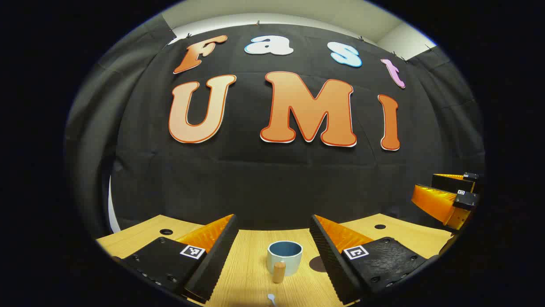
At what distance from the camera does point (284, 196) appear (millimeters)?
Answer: Around 506 millimeters.
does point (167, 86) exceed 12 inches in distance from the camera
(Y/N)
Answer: Y.
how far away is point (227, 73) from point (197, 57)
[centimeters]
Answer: Around 28.1 centimeters.
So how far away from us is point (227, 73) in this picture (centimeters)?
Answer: Around 51.1 centimeters.
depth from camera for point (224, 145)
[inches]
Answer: Around 19.4 inches.
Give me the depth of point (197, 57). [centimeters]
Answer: Around 51.7 centimeters.
